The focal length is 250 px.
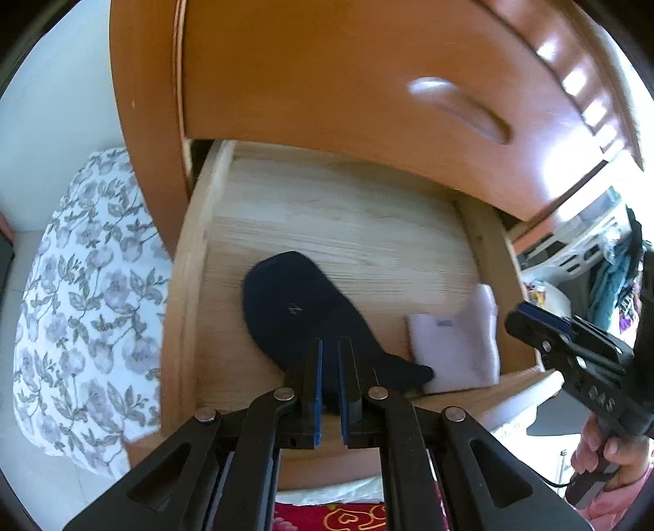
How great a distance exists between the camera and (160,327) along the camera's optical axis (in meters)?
0.31

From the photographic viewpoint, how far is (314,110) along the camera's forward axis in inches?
4.73

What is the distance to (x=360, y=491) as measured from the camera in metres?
0.17

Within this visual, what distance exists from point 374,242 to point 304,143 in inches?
5.75

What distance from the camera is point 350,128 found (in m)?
0.13

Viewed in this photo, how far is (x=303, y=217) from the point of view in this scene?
248mm

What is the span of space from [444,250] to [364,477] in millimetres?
276

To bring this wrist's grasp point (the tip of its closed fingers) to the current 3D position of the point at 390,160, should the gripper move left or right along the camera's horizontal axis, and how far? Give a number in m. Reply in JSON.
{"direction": "right", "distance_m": 0.046}

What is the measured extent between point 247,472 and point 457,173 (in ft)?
0.70

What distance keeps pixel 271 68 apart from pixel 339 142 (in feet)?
0.22

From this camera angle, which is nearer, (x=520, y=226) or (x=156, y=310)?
(x=520, y=226)

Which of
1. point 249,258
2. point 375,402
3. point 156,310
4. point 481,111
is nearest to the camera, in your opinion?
point 375,402

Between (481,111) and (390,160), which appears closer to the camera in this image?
(481,111)

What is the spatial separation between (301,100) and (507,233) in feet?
1.08

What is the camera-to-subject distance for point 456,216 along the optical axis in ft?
1.11

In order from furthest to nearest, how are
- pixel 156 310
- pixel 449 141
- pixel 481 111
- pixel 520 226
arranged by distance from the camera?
pixel 156 310 > pixel 520 226 > pixel 449 141 > pixel 481 111

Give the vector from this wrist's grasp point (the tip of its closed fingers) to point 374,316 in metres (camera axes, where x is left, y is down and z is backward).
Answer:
(-0.046, -0.001, -0.102)

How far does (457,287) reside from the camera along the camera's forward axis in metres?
0.28

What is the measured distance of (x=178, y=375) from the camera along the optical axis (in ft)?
0.37

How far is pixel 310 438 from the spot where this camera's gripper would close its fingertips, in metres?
0.06

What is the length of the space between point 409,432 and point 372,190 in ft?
0.93

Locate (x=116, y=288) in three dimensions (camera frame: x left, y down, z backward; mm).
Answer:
(341, 13, -304)

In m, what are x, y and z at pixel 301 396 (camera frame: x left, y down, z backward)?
(0.009, 0.041, -0.082)

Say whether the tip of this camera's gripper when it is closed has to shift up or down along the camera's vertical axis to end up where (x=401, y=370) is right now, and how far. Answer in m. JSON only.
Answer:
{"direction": "down", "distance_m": 0.047}

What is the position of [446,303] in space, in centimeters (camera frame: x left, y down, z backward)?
(-14.0, 2.7, -26.6)

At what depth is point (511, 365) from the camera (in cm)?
25.6

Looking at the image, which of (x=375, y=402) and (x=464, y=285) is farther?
(x=464, y=285)
